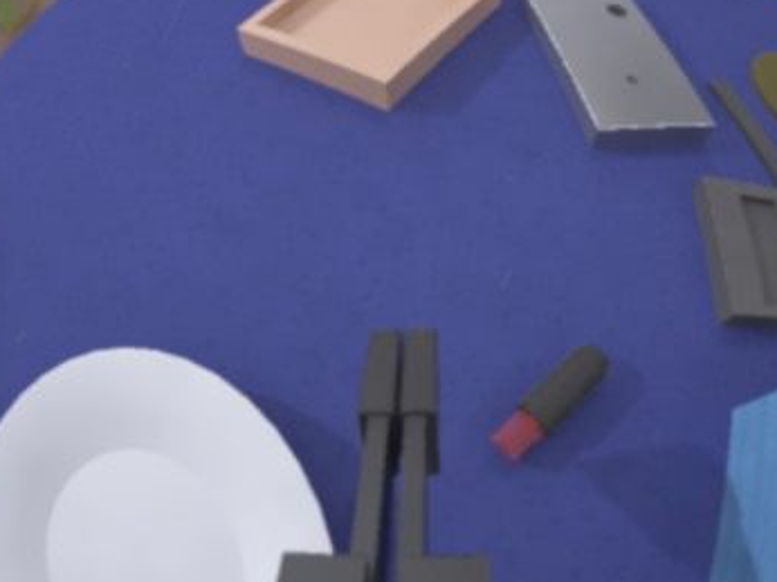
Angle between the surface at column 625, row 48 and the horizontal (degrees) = 0
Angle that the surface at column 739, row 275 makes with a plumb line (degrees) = 89
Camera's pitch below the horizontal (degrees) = 65
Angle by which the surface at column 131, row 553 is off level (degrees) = 0
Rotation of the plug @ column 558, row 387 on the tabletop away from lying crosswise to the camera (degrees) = 40
